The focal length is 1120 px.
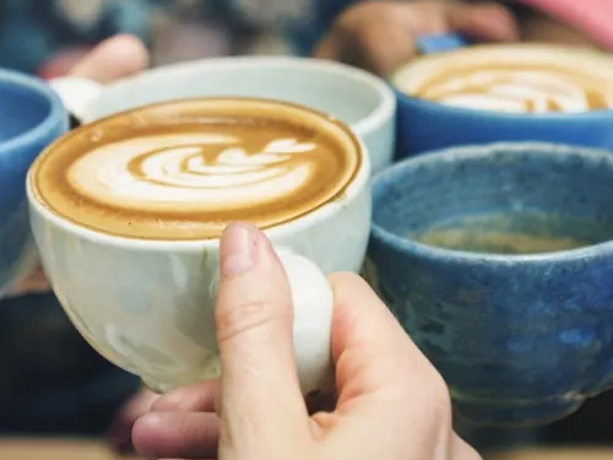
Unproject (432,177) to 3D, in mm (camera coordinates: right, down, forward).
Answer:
(53, -22, 481)

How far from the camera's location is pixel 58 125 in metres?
0.45

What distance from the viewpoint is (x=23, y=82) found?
50 centimetres

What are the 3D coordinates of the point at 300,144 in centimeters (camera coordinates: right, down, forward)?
(0, -3, 44)

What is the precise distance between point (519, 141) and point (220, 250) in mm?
198

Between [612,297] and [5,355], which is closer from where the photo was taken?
[612,297]

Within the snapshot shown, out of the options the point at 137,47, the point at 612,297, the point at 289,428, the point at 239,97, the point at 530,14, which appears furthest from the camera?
the point at 530,14

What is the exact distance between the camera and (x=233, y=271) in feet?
1.09

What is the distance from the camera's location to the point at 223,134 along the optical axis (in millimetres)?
460

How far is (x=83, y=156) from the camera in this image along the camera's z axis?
428 mm

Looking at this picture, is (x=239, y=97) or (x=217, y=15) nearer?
(x=239, y=97)

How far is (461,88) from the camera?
56 centimetres

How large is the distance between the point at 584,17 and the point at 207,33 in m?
0.30

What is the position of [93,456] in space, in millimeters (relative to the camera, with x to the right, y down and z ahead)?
(-133, 142, 694)

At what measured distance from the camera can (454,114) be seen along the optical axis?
1.62 feet

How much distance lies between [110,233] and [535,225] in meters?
0.21

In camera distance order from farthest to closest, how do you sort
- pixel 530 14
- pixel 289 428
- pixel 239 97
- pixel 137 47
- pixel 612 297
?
pixel 530 14 → pixel 137 47 → pixel 239 97 → pixel 612 297 → pixel 289 428

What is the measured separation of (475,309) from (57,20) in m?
0.55

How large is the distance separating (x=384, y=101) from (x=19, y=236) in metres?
0.17

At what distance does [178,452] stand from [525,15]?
45 cm

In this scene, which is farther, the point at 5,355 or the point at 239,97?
the point at 5,355

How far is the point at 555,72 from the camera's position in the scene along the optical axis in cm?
58

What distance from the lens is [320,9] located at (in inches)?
33.8
